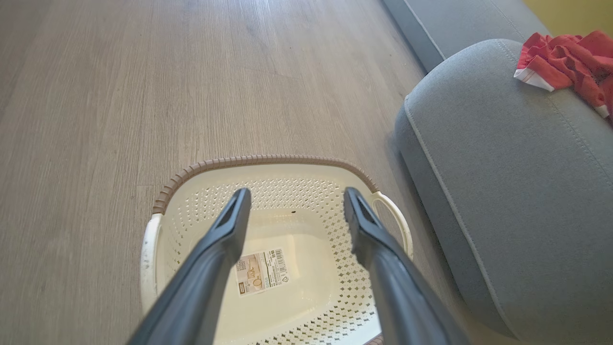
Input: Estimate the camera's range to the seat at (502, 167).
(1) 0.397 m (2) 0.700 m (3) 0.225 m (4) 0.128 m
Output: (1) 0.397 m
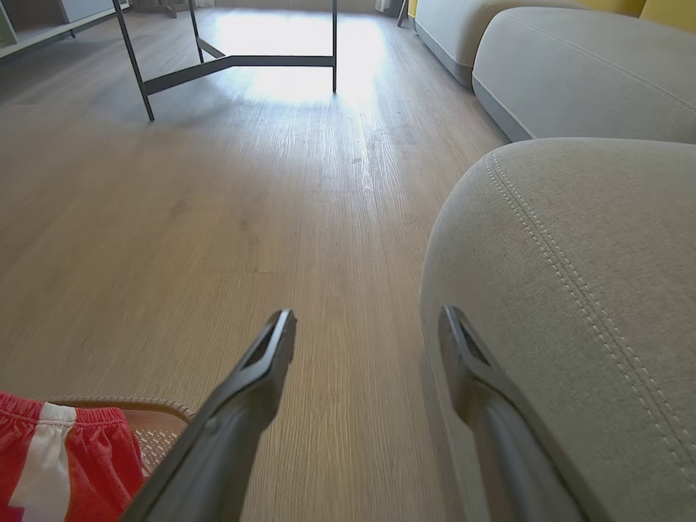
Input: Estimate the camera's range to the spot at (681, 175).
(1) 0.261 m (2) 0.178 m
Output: (1) 0.261 m
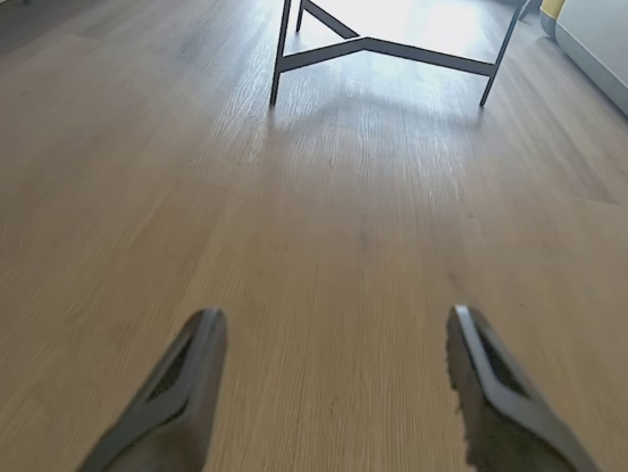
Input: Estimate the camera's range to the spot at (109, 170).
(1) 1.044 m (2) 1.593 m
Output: (1) 1.044 m
